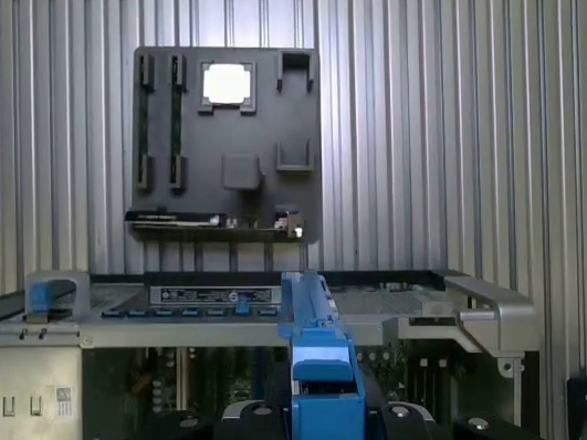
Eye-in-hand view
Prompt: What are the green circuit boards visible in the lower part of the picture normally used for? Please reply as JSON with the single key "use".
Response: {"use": "holding and connecting electronic components"}

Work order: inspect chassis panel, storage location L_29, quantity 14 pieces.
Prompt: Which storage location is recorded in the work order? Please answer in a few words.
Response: L_29

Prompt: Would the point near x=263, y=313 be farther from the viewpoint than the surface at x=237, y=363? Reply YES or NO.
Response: NO.

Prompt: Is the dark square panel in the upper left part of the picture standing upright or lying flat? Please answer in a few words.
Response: Standing upright

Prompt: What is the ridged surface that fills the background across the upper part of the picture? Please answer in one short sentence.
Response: It is a corrugated metal wall.

